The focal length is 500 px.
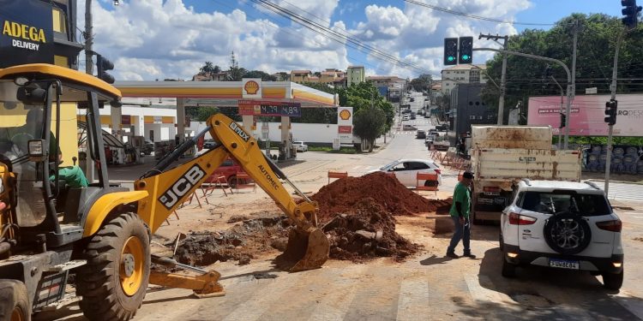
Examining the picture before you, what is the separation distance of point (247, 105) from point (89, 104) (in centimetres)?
2986

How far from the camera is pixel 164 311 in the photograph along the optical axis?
21.1 feet

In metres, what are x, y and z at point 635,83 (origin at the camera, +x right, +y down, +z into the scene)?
(27.16, -6.67, 43.06)

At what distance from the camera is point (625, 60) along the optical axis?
147 feet

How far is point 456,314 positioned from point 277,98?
29.0 m

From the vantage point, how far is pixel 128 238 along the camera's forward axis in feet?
18.8

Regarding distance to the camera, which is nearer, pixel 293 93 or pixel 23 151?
pixel 23 151

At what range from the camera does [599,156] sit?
127 feet

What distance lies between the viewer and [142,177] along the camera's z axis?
7.59 m

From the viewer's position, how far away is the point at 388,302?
6.97 meters

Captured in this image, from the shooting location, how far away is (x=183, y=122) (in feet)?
140

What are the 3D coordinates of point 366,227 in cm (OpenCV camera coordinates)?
(96, 142, 1059)

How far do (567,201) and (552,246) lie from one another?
935mm

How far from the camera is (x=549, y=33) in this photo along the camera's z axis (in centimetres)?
4997

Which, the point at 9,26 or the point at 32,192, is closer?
the point at 32,192

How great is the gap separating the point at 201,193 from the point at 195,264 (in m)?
13.4

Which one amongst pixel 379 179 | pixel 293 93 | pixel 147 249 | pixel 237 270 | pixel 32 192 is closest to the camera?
pixel 32 192

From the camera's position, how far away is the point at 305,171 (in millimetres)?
35531

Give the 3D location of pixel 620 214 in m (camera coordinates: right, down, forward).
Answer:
(11.09, 2.01, 18.50)

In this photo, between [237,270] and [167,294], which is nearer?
[167,294]

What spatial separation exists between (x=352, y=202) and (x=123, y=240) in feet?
30.5

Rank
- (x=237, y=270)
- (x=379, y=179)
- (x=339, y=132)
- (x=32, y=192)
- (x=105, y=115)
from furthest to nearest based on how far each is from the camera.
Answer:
(x=339, y=132)
(x=105, y=115)
(x=379, y=179)
(x=237, y=270)
(x=32, y=192)

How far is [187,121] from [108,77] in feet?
166
